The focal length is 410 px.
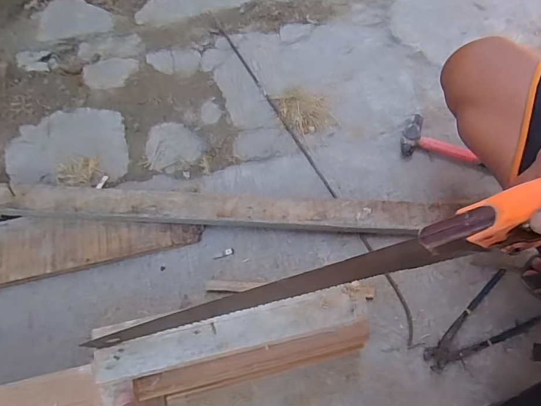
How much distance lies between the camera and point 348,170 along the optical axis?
802 millimetres

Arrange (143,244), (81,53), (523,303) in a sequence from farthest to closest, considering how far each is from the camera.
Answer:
1. (81,53)
2. (143,244)
3. (523,303)

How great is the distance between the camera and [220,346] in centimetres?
45.5

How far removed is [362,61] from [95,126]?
1.871 ft

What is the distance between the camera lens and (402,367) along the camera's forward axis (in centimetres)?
65.0

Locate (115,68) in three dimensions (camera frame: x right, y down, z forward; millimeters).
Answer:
(-315, -280, 945)

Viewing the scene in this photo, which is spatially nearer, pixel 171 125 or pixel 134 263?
pixel 134 263

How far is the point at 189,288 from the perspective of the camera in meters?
0.746

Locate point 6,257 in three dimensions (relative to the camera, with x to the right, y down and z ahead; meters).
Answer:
(-0.453, 0.100, 0.797)

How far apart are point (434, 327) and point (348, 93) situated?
0.506 meters

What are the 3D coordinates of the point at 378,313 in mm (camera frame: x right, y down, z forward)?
(190, 194, 685)

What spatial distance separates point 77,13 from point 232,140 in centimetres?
48.3

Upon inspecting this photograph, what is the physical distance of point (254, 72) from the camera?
91.6 cm

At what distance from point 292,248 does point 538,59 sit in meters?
0.482

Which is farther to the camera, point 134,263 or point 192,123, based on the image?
point 192,123

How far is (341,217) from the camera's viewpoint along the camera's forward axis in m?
0.726

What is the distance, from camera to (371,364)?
660mm

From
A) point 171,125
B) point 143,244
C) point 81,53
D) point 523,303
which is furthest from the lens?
point 81,53

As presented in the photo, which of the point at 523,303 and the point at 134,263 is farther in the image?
the point at 134,263

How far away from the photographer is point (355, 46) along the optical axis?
0.920 metres

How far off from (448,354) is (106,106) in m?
0.821

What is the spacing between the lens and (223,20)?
98.5cm

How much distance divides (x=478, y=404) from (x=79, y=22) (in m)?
1.117
